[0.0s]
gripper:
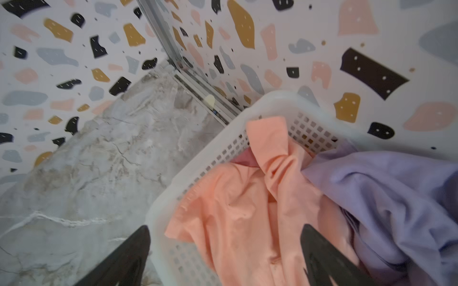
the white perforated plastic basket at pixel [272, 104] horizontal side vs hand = right
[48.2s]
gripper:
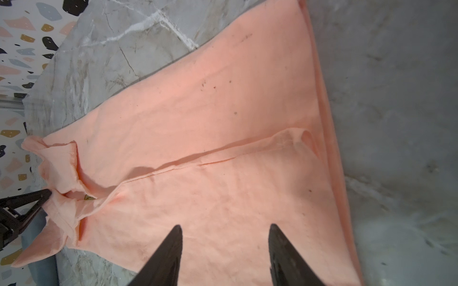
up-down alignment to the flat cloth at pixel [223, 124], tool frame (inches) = up: 1.4
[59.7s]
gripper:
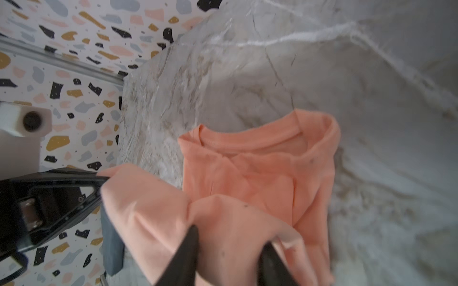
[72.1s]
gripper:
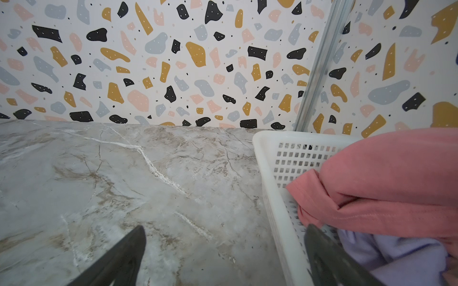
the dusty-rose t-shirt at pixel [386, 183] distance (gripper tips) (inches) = 6.6
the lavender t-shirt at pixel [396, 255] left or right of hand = right
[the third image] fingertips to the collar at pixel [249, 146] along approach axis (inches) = 4.6
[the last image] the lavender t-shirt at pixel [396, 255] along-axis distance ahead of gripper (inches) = 1.3
